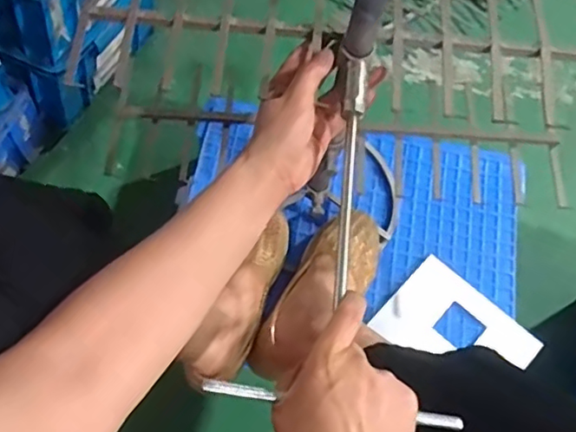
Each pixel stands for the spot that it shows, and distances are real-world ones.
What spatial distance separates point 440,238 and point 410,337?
151 mm

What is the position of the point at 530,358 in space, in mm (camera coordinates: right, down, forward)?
(296, 176, 743)

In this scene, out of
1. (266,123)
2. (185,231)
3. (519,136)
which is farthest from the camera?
(519,136)

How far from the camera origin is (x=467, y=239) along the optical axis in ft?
2.680

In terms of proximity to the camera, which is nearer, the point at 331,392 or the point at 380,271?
the point at 331,392

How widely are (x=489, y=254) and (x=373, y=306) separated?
18.1 centimetres

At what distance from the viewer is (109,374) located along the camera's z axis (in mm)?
356

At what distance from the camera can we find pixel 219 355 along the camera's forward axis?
0.616 m

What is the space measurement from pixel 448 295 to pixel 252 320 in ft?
0.894

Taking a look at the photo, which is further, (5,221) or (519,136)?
(519,136)

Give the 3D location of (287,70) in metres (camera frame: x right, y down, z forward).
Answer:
(-0.001, -0.128, 0.510)

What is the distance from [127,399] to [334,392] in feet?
0.448

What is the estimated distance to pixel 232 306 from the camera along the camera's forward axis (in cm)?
62.1

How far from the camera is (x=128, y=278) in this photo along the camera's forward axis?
0.390 m

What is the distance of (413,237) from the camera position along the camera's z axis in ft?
2.652

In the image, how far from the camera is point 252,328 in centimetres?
65.8

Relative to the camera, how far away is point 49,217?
1.557 ft

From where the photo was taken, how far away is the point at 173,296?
0.399 meters

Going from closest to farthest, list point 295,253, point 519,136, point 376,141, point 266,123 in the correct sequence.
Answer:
point 266,123 < point 519,136 < point 295,253 < point 376,141

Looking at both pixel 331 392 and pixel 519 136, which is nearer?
pixel 331 392

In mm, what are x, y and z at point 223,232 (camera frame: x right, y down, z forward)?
(-50, 12, 437)

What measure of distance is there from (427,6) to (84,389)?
1.095m

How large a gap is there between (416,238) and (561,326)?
342 millimetres
